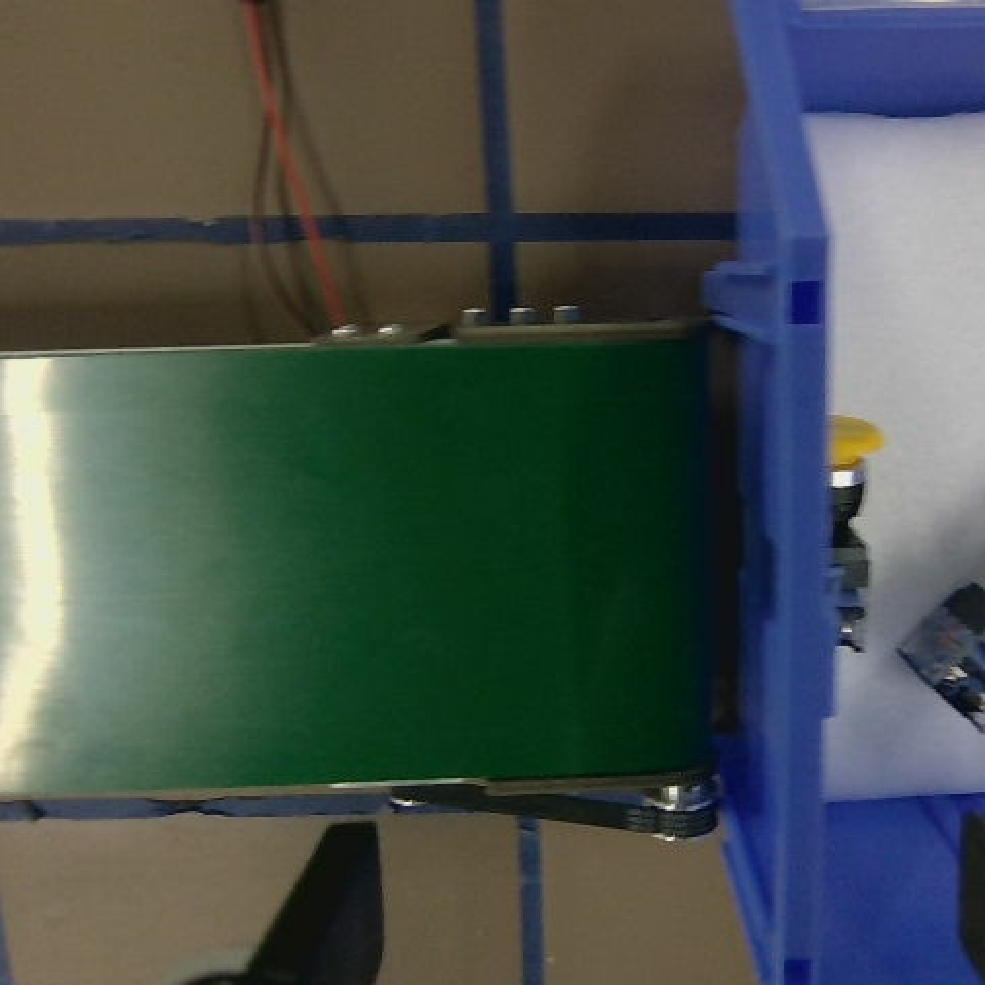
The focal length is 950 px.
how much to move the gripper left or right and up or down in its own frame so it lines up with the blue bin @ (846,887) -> Right by 7.7 centimeters, down by 10.1 centimeters.
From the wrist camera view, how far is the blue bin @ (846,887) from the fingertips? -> ~21.1 centimeters.
